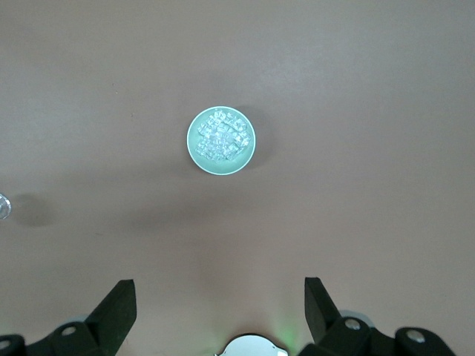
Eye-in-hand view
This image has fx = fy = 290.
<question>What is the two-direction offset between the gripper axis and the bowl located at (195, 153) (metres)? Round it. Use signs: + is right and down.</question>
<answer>(-0.07, -0.06)</answer>
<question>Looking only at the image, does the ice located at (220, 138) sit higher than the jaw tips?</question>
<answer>yes</answer>
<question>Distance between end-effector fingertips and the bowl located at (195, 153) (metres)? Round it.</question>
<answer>0.44</answer>
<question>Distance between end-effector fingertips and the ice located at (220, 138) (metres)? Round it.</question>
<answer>0.44</answer>
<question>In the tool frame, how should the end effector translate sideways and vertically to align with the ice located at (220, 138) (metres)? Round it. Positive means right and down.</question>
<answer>(-0.02, -0.09)</answer>
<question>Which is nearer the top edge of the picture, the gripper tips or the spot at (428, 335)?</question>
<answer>the gripper tips</answer>
